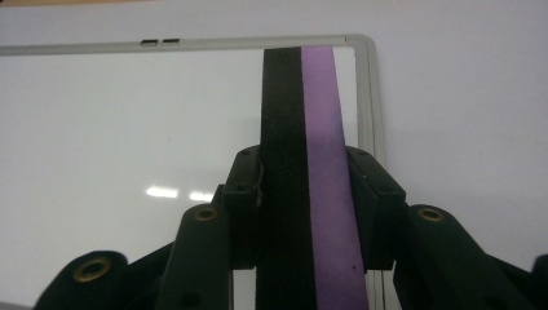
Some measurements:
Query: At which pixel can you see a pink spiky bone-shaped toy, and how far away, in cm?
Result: I can't answer that: there isn't a pink spiky bone-shaped toy in the photo.
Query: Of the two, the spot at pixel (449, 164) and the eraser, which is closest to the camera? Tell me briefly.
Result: the eraser
